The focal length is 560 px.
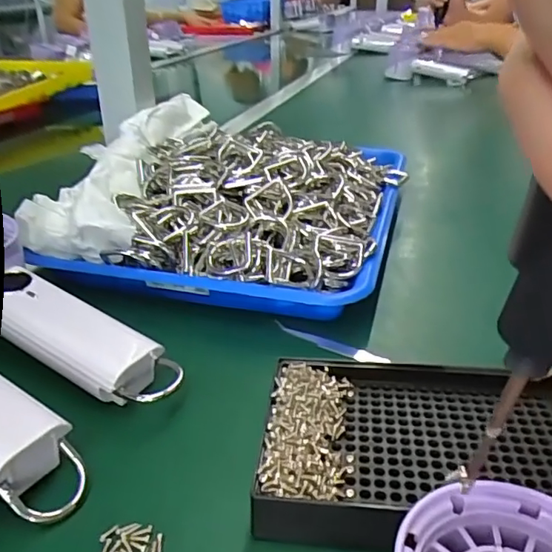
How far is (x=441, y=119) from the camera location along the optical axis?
1254 millimetres

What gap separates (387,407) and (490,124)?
1.171 metres

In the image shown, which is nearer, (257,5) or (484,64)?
(484,64)

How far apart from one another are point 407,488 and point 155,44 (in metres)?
1.531

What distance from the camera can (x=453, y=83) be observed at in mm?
1199

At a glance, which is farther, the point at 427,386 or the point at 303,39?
the point at 303,39

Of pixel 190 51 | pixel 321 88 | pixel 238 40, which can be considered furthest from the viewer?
pixel 238 40

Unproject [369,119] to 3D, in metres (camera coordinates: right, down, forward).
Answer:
(0.208, -0.349, 1.247)

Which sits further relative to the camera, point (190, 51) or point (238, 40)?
point (238, 40)

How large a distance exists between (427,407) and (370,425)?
3.1 cm

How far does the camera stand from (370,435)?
24.9cm

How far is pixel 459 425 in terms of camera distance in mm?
252

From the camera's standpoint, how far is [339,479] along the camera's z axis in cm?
22.5

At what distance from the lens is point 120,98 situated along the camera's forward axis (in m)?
0.539

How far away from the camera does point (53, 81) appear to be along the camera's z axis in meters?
0.922

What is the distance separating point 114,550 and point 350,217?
28.4cm

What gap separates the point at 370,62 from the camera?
1.650 m

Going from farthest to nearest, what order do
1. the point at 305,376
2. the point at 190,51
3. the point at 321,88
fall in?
the point at 190,51 → the point at 321,88 → the point at 305,376

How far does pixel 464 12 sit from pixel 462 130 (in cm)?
53.3

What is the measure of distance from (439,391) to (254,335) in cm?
12.1

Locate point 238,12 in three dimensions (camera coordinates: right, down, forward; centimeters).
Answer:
(-15.8, -110.2, 234.0)

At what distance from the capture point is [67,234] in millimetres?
372

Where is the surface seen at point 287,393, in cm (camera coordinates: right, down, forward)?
(0.5, 5.4, 25.8)
